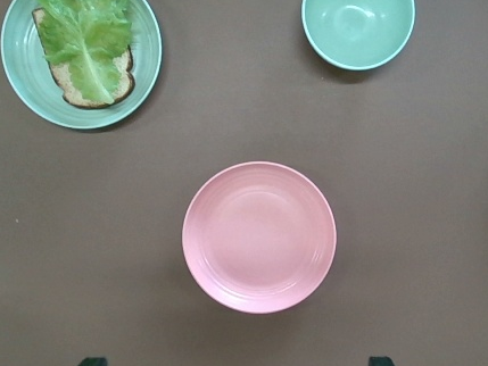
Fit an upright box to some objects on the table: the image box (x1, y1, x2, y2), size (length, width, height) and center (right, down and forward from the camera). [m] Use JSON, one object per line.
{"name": "pink plate", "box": [183, 161, 337, 314], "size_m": [0.194, 0.191, 0.022], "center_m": [0.020, 0.071, 0.578]}

